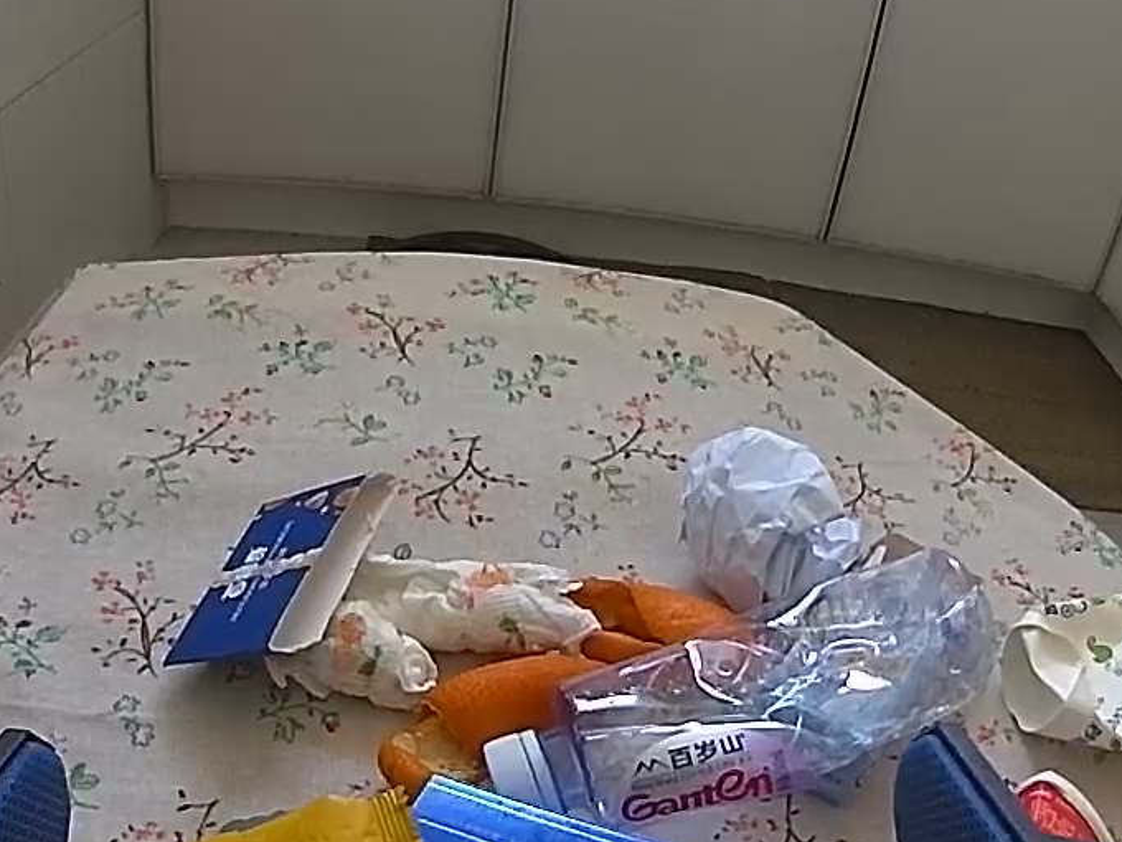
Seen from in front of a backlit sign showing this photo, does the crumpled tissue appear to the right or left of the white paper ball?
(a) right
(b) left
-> b
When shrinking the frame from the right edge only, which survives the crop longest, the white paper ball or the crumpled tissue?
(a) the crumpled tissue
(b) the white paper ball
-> a
